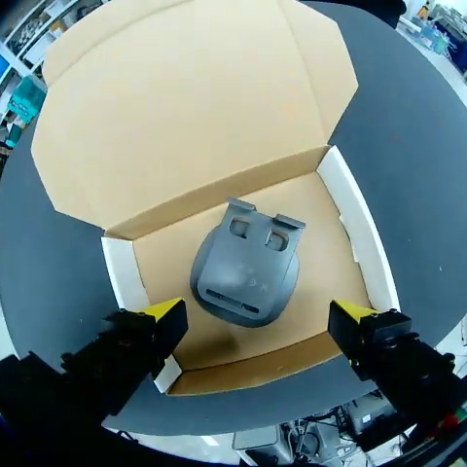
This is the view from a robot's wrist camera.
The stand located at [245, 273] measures 8 cm across.
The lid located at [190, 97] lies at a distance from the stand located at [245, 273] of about 12 cm.
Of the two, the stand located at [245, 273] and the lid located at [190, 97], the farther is the stand.
